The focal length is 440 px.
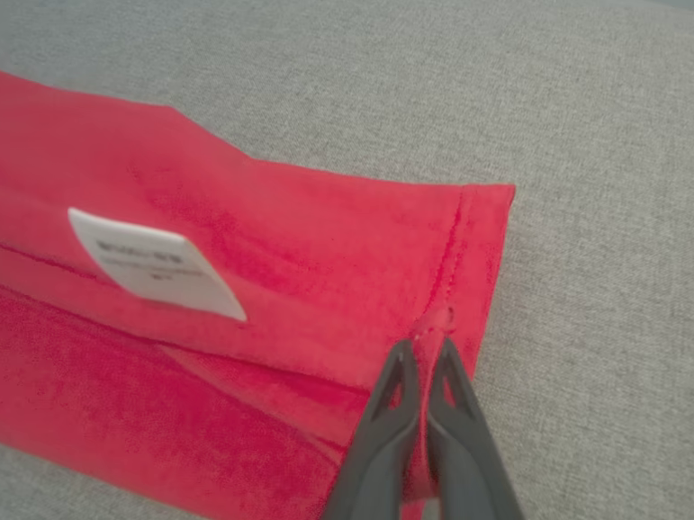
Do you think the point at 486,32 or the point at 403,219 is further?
the point at 486,32

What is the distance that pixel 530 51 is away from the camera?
0.216 meters

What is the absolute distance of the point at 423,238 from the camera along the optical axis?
151 mm

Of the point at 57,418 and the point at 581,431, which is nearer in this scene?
the point at 581,431

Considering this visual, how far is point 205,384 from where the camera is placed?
0.140 metres

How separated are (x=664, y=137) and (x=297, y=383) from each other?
0.180 metres

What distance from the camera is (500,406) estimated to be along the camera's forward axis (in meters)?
0.124

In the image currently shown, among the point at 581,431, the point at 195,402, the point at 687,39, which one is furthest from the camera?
the point at 687,39

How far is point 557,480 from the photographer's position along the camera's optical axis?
112 millimetres

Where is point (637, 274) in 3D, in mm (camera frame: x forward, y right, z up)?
(142, 100, -4)

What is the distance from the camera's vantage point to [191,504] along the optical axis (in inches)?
4.84

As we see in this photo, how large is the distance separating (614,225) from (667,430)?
7.5cm

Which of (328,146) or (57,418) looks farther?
(328,146)

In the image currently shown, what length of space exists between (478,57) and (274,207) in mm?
127

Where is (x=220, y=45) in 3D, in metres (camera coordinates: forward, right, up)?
(0.230, -0.058, 0.100)

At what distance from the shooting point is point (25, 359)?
5.99 inches

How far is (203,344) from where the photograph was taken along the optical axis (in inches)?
5.55

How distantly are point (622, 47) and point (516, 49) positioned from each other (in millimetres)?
57

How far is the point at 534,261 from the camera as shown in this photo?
0.149 metres

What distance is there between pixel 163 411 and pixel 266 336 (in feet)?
0.123

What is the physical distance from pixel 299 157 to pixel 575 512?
155 millimetres

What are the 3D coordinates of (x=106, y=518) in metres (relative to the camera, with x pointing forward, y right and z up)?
(0.126, -0.067, -0.072)

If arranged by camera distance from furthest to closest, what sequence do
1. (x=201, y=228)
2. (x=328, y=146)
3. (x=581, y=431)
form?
(x=328, y=146) → (x=201, y=228) → (x=581, y=431)
